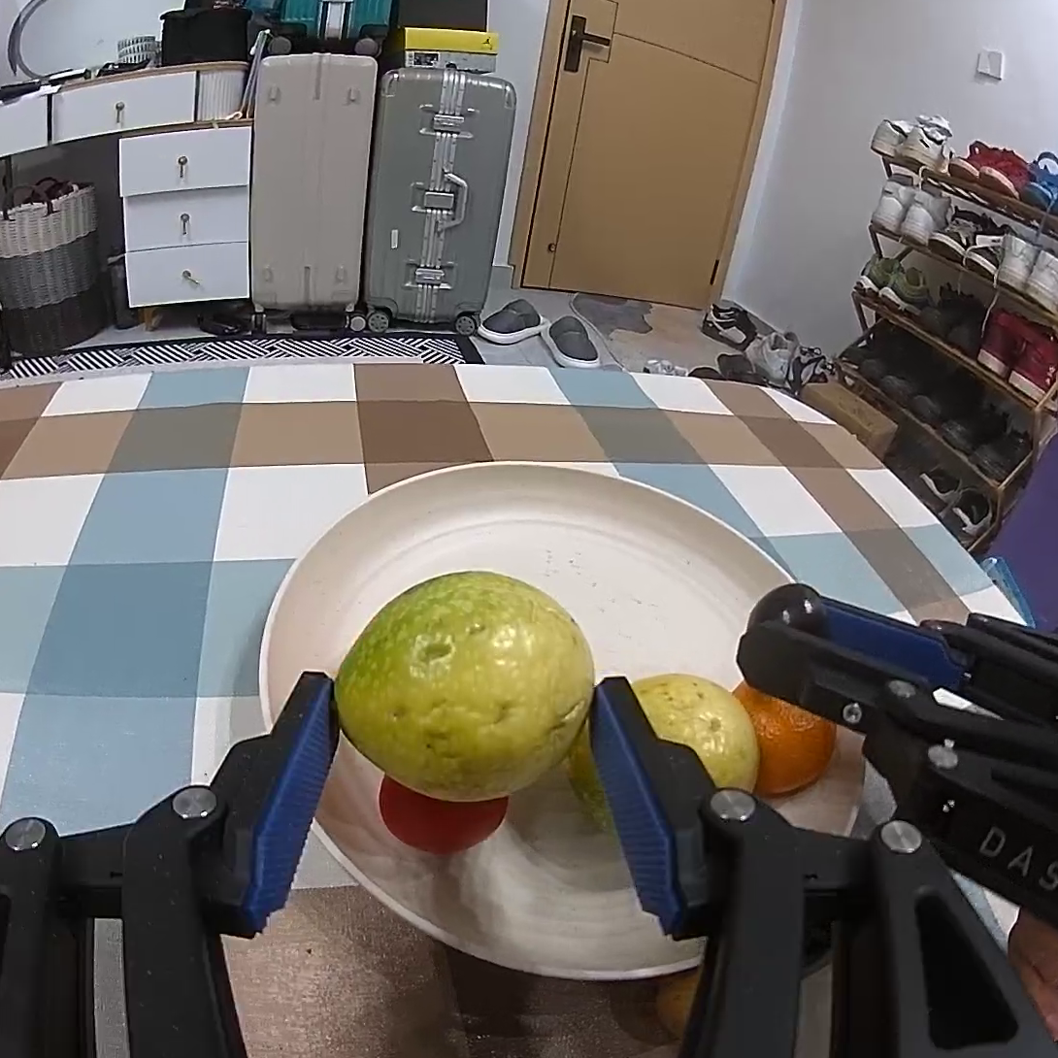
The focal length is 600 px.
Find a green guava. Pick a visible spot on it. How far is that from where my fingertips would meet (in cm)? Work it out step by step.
Where the fingertips would meet: at (463, 690), depth ≈ 13.1 cm
Green guava: at (466, 682), depth ≈ 10.0 cm
Forward = object depth - fingertip depth = 10.0 - 13.1 = -3.1 cm
Right of the fingertips ≈ 0.1 cm
Down from the fingertips ≈ -0.9 cm
Total distance = sqrt(forward^2 + right^2 + down^2) = sqrt((-3.1)^2 + 0.1^2 + (-0.9)^2) = 3.2 cm
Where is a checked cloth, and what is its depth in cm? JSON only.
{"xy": [24, 605], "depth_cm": 18.7}
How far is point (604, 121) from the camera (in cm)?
194.1
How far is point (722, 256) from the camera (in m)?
2.456
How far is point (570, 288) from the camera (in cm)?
242.4
